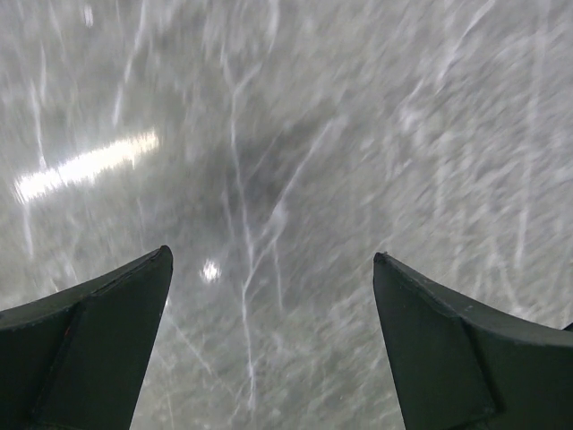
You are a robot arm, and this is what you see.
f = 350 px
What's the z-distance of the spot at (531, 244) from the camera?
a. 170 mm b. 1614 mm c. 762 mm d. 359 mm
d.
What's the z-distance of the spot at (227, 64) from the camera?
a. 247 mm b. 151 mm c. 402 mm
a.
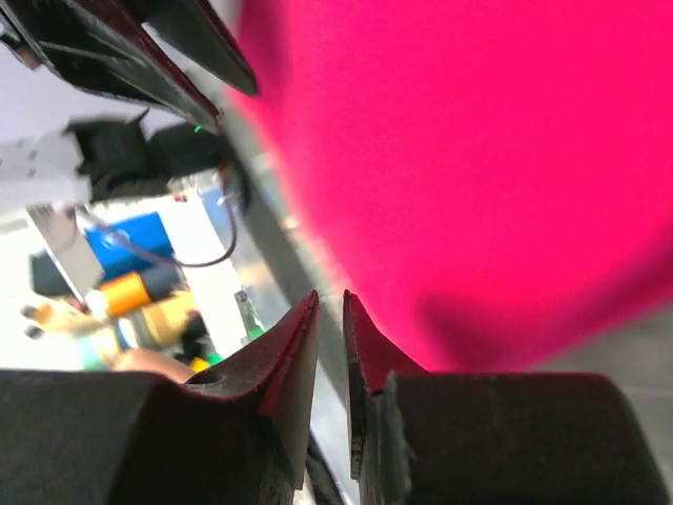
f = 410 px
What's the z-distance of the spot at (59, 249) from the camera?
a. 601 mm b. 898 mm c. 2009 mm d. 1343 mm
b.
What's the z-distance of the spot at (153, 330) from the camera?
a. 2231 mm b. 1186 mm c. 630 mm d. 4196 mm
a.
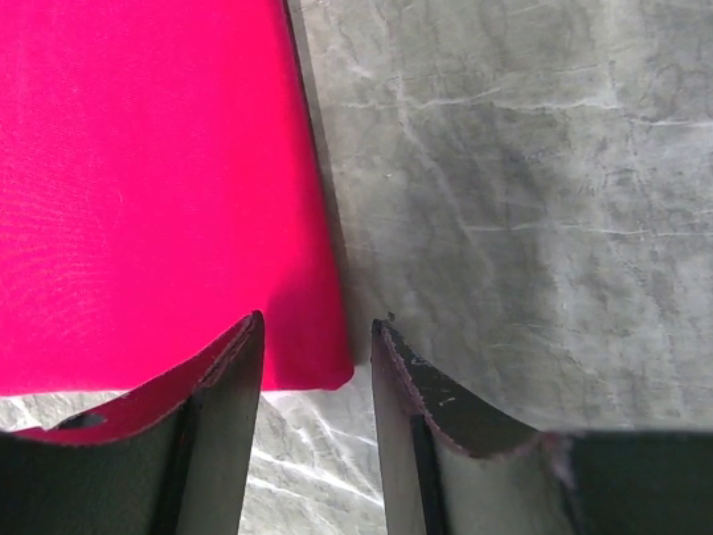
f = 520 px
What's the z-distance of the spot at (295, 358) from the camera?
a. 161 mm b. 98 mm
a.
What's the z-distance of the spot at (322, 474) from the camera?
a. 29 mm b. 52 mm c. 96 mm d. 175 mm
d.
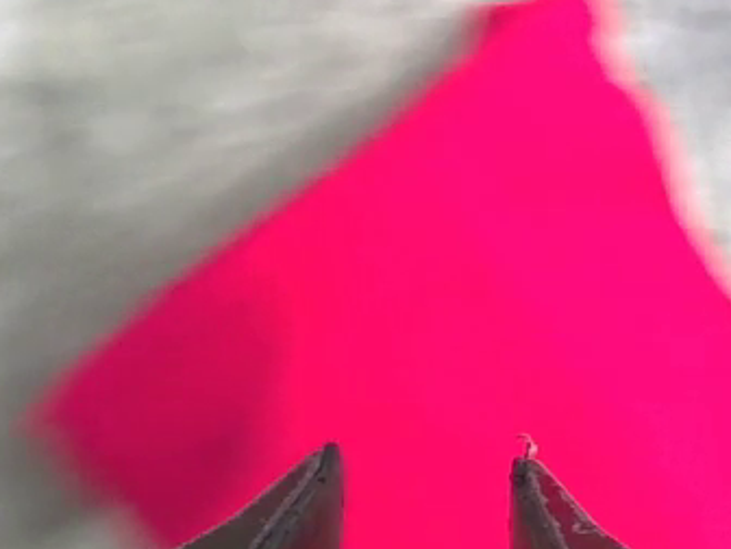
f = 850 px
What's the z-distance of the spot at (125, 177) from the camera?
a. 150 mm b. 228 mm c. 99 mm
b.
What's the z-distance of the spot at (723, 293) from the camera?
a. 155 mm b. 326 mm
b.
